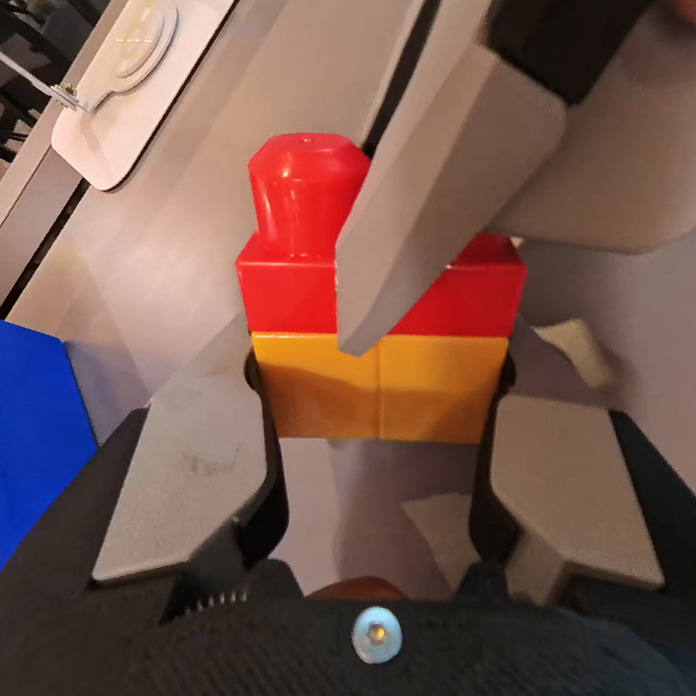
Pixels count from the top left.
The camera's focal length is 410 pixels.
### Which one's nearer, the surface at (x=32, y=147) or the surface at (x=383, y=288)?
the surface at (x=383, y=288)

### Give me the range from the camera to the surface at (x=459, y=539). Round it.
14 cm

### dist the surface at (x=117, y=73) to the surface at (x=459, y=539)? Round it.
42 cm

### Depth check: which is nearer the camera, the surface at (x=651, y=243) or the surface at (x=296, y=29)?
the surface at (x=651, y=243)

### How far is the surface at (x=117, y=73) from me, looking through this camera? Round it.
35 cm

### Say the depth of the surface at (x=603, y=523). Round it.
6 cm

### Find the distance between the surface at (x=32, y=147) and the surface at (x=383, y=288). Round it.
52 cm

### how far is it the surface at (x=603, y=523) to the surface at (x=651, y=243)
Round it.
5 cm

